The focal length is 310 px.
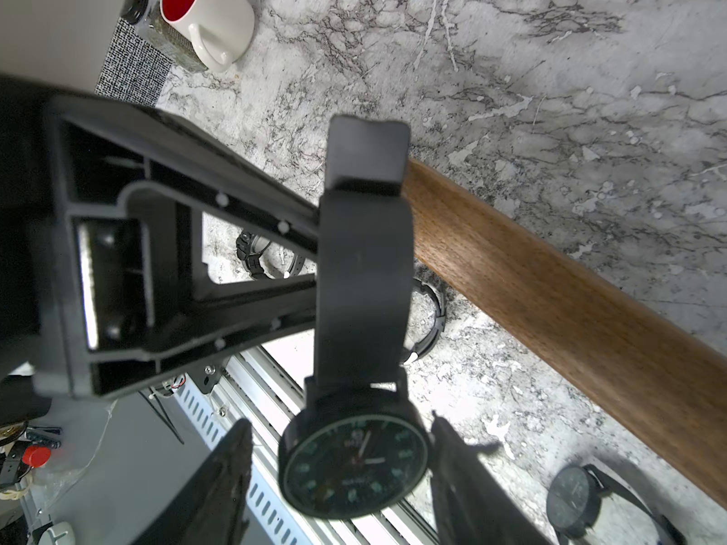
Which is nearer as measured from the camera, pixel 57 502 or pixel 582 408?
pixel 582 408

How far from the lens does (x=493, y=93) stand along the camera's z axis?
27.2 cm

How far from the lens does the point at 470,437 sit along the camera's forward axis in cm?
25.9

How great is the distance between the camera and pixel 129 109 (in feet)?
0.214

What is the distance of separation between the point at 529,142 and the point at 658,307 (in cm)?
14.1

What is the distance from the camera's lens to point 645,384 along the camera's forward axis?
0.156 meters

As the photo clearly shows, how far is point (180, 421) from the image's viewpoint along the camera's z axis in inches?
15.87

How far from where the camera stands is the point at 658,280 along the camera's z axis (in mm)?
222

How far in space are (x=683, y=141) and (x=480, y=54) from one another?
6.32 inches

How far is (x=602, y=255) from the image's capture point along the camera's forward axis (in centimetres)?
23.5

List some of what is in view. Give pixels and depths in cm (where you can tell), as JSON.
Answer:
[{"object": "black watch", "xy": [356, 464]}, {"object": "bare wooden stand", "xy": [576, 320], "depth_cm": 16.5}]

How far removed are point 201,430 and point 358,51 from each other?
0.469 m

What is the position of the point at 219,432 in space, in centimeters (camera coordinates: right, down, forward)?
(-18.1, 18.6, 37.2)

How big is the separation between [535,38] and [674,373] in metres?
0.251

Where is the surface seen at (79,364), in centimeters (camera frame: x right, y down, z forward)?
(-6.6, 2.0, 6.6)

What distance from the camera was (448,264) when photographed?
0.195 meters

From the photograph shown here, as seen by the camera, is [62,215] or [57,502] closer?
[62,215]

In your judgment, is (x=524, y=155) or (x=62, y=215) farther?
(x=524, y=155)
